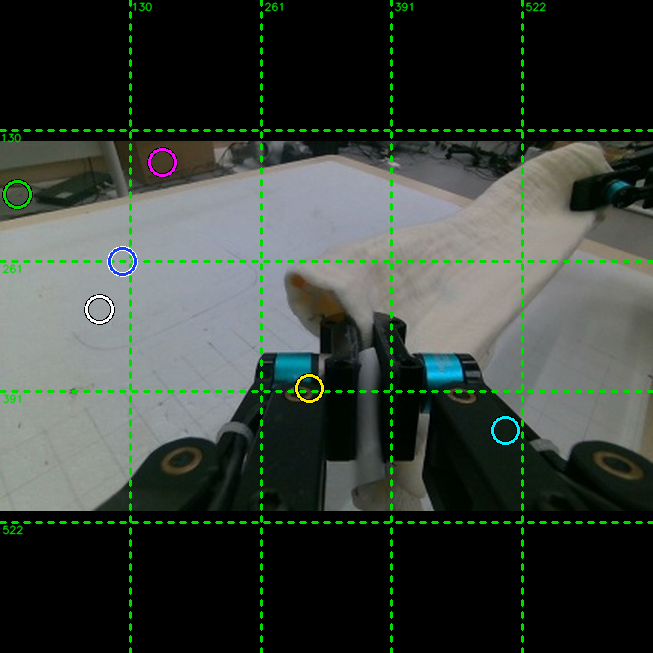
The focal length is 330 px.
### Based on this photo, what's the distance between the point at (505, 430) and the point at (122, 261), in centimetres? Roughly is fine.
33

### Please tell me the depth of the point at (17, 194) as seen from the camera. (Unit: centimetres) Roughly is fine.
179

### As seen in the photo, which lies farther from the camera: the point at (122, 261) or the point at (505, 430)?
point at (122, 261)

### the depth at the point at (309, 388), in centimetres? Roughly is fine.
7

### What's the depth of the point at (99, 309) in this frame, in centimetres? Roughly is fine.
25

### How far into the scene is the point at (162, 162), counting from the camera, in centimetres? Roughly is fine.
202

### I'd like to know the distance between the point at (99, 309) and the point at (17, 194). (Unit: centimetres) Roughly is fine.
225

